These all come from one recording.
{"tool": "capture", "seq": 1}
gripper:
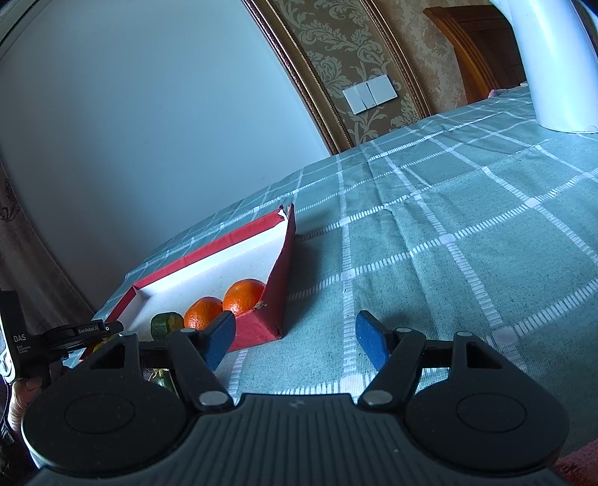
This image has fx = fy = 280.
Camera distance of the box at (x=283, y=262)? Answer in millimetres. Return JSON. {"value_mm": 263}
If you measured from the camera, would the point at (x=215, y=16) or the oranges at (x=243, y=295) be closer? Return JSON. {"value": "oranges at (x=243, y=295)"}
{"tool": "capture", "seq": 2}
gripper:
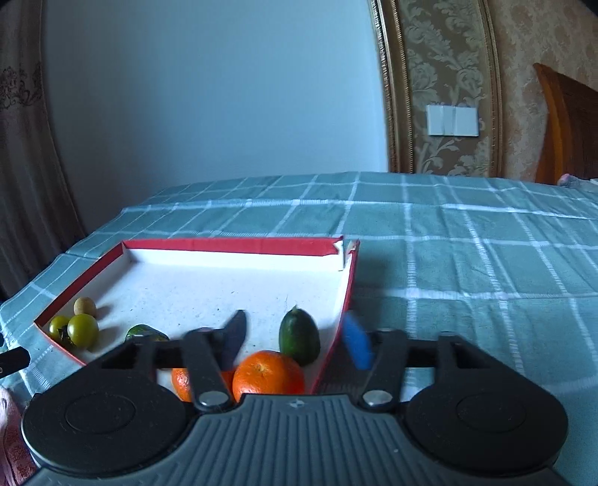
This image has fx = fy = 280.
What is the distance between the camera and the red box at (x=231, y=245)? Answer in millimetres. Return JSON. {"value_mm": 306}
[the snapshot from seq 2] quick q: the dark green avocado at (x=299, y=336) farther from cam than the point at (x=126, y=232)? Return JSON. {"value": false}
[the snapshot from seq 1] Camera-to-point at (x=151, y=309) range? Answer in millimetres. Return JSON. {"value_mm": 389}
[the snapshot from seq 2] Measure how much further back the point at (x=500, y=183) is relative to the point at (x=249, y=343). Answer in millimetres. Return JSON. {"value_mm": 234}
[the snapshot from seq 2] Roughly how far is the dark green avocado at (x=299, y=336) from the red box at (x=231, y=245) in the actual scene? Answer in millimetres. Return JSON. {"value_mm": 159}
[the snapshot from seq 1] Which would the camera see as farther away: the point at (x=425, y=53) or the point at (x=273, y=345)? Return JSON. {"value": "point at (x=425, y=53)"}
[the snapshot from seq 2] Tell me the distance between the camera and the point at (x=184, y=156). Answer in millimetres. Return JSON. {"value_mm": 836}
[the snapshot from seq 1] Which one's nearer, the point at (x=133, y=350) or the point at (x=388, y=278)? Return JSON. {"value": "point at (x=133, y=350)"}
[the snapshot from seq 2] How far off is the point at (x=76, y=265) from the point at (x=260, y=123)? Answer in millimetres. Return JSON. {"value_mm": 632}
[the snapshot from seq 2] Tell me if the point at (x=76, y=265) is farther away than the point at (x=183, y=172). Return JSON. {"value": false}
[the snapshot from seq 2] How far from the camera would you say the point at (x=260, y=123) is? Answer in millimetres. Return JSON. {"value_mm": 777}
